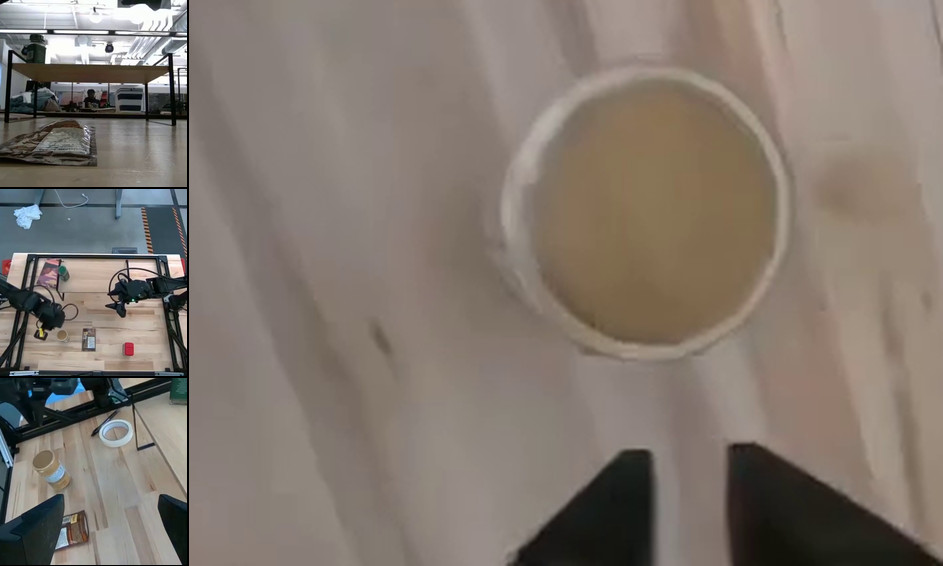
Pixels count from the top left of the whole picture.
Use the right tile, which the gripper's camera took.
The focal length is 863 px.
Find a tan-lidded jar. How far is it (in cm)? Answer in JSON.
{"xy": [644, 208], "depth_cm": 17.1}
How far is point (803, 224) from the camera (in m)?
0.30
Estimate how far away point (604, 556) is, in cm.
7.3
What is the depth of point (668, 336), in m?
0.17
